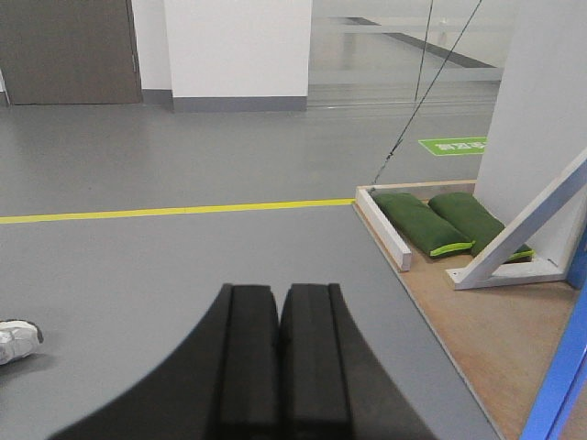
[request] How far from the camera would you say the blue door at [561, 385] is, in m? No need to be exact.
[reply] About 0.74 meters
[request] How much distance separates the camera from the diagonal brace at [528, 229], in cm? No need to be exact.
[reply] About 142 centimeters
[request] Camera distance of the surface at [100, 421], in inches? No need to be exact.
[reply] About 3 inches
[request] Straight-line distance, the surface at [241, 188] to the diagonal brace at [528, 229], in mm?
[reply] About 1237 millimeters
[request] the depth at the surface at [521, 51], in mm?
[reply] About 1667 millimeters
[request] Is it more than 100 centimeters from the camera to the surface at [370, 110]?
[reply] Yes
